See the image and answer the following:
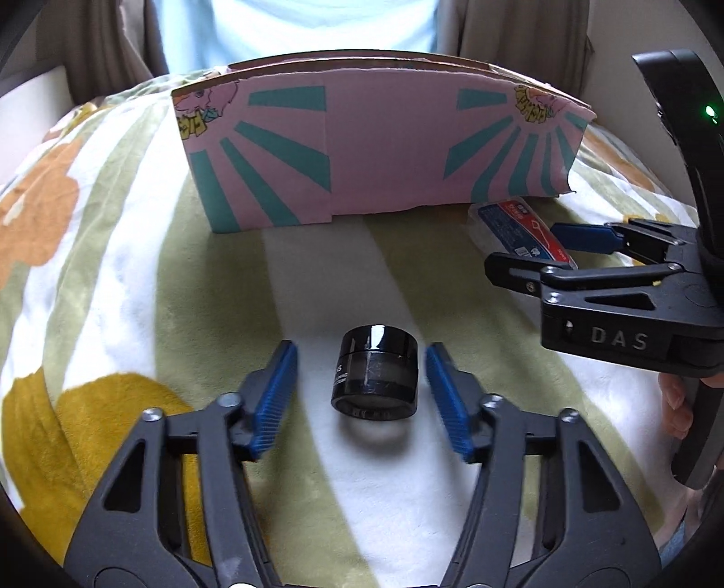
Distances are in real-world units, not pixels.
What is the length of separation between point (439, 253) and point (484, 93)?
0.11m

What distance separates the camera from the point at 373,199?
0.576 feet

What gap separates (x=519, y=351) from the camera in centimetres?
13.5

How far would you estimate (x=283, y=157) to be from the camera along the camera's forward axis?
0.14 metres

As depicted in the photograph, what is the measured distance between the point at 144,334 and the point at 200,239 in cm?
7.4

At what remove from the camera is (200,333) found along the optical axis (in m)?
0.12

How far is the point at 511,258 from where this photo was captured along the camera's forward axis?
5.07 inches

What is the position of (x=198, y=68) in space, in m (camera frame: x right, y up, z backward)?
(-0.610, 0.772, -0.681)

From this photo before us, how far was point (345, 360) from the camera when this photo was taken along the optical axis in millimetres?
109

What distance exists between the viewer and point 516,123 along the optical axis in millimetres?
151

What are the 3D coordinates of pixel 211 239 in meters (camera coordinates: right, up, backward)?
(-0.099, 0.024, -0.162)

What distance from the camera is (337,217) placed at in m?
0.18

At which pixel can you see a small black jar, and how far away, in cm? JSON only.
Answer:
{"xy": [374, 371], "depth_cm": 10.0}

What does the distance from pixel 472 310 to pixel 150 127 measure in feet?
1.40

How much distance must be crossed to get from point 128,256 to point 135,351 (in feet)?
0.27

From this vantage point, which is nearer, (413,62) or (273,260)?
(413,62)

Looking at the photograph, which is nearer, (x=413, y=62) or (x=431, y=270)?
(x=413, y=62)

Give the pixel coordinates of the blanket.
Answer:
(113, 272)

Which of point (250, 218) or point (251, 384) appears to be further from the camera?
point (250, 218)
